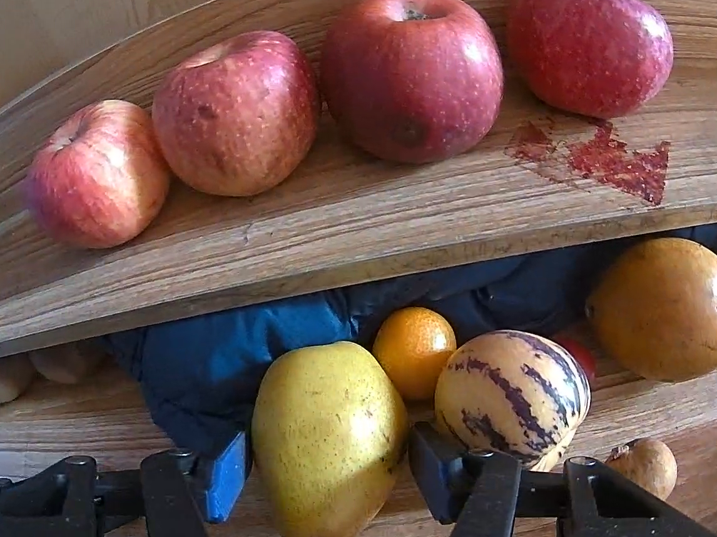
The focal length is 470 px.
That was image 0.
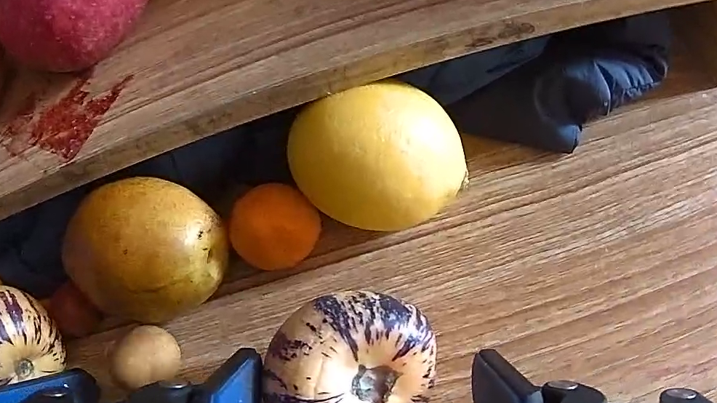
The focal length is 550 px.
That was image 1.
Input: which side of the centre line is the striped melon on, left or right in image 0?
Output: right
